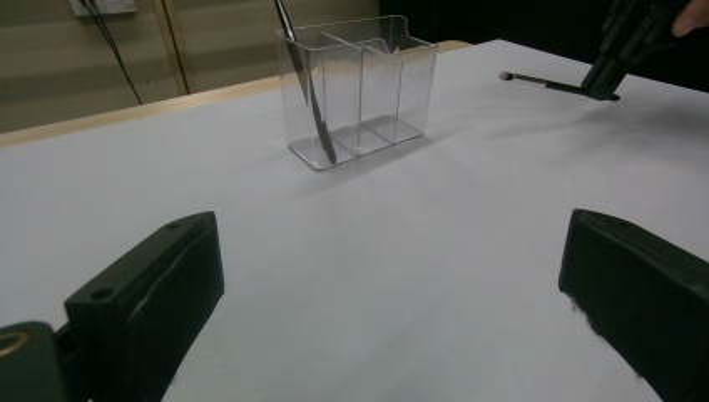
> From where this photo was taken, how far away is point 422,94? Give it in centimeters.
33.0
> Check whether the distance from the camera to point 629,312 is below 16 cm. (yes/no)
yes
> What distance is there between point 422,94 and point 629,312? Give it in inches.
11.2
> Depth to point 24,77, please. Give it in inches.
42.7
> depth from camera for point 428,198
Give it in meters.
0.282
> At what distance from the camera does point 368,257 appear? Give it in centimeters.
23.4
